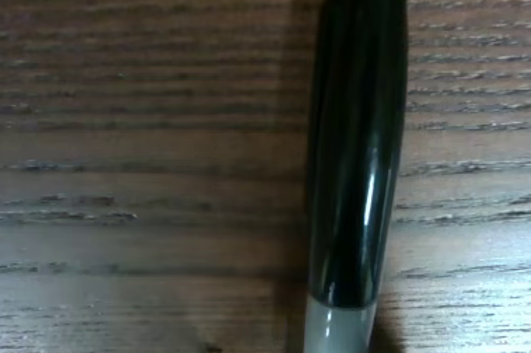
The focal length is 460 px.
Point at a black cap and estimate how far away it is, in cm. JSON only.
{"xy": [360, 45], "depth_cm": 6.6}
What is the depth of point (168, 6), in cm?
7.1
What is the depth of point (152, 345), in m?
0.095
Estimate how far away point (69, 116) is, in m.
0.077
